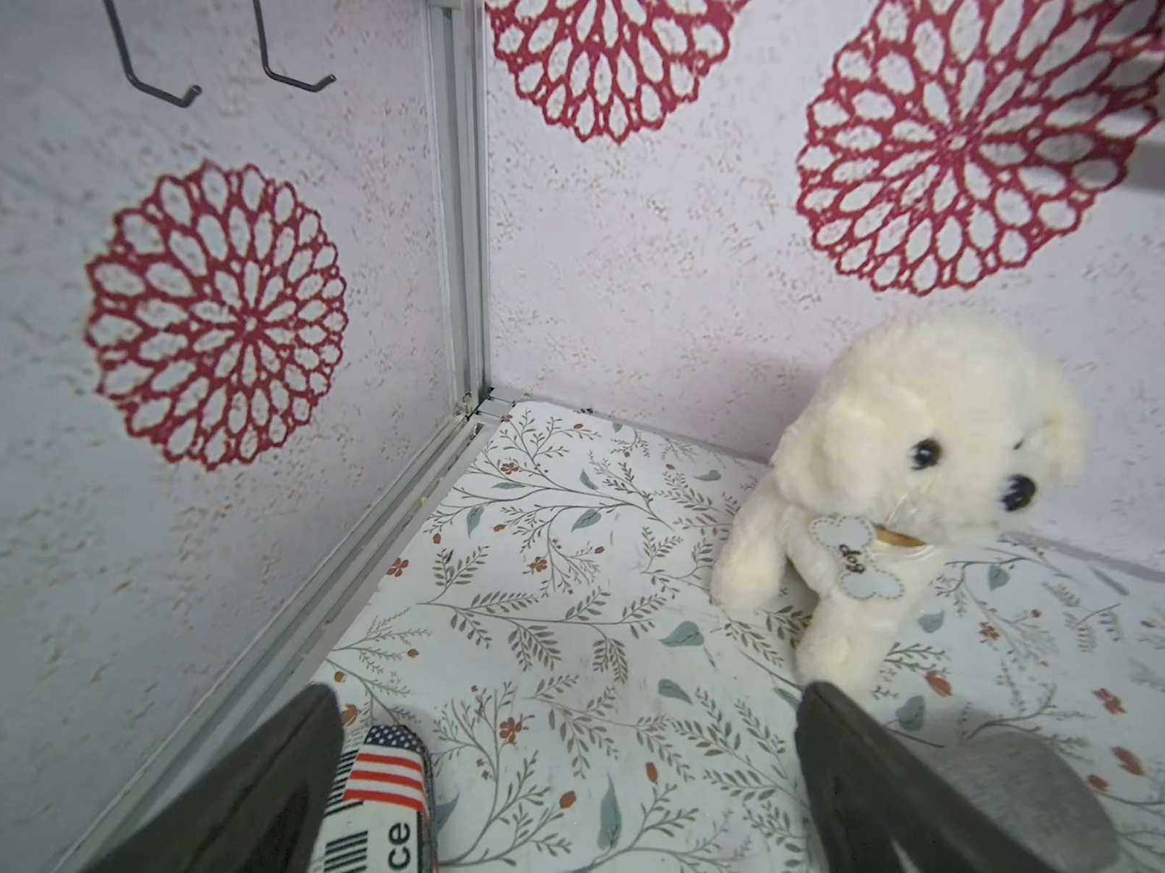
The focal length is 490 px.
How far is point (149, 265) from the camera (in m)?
0.242
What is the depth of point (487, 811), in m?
0.257
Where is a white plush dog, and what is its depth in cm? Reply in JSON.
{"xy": [890, 484], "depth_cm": 22.6}
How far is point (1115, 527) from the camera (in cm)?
44.1
